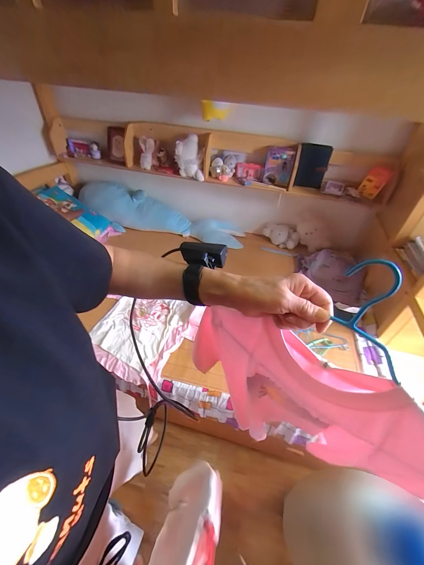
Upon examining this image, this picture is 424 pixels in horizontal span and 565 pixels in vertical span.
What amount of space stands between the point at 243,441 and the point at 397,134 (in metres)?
1.600

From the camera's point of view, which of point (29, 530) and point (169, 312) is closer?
point (29, 530)

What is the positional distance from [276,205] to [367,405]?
57.78 inches

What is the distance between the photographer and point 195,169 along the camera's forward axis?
58.88 inches

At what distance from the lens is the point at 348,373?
334 mm

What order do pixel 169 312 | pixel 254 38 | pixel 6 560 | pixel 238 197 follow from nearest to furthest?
pixel 6 560 < pixel 254 38 < pixel 169 312 < pixel 238 197

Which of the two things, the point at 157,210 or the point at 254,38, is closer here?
the point at 254,38

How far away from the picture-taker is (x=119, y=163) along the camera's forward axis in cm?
167.6

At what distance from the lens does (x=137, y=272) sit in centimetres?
37.8

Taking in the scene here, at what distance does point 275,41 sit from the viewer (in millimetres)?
489

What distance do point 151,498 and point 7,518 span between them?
3.830ft

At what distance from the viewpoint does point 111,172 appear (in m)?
1.717

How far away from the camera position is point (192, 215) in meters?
1.772

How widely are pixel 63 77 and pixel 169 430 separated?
1.362 m

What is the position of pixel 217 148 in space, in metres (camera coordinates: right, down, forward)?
(0.034, -0.837, 1.560)

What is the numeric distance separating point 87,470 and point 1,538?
68 mm

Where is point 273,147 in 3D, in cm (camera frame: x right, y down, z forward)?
(36.5, -80.3, 149.0)

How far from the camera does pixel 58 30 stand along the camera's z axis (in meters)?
0.494

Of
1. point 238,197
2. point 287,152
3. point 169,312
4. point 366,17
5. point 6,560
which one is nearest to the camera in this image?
point 6,560

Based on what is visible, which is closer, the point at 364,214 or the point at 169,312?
the point at 169,312

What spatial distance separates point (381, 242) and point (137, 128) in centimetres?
166.5

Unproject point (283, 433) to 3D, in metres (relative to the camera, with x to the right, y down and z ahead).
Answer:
(0.274, 0.579, 0.959)

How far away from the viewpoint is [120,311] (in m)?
1.262
